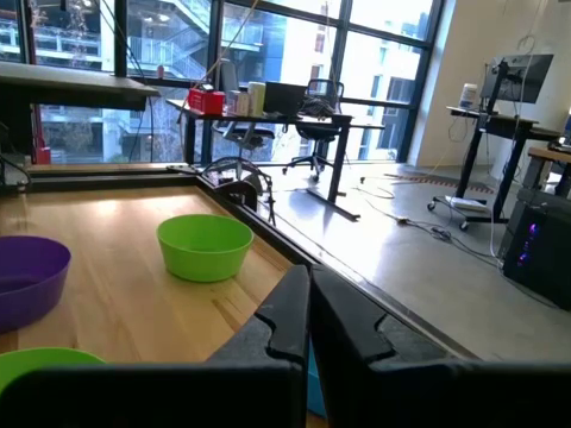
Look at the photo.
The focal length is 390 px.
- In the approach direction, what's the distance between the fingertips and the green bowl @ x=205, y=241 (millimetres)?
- Something like 383 millimetres.
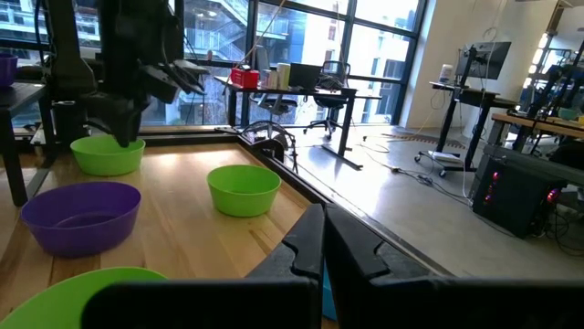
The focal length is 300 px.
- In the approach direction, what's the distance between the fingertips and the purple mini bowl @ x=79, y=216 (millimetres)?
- Something like 244 millimetres.
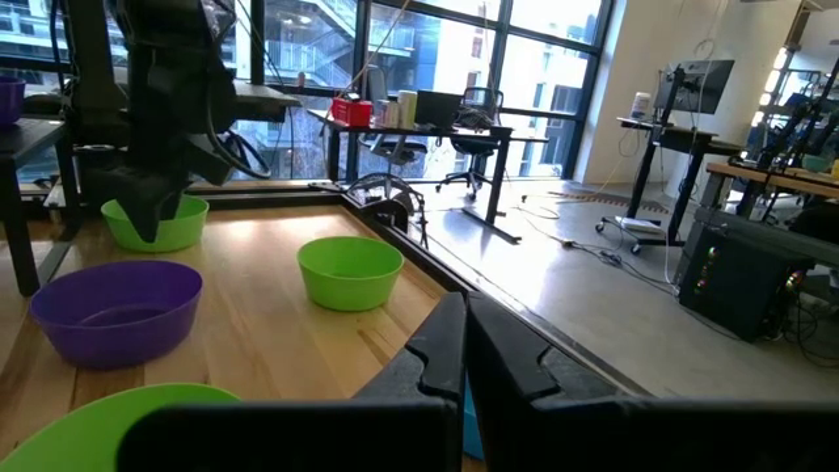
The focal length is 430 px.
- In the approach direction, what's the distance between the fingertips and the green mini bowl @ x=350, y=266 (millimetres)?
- Something like 383 millimetres.
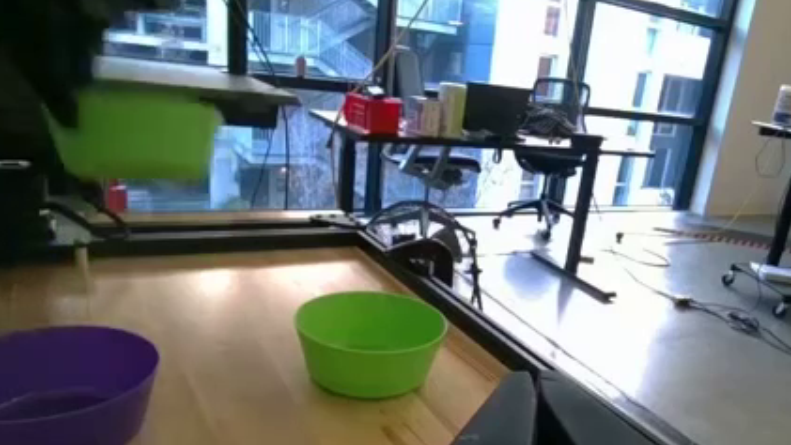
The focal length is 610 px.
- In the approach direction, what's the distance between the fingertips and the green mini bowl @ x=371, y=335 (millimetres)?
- Something like 383 millimetres.
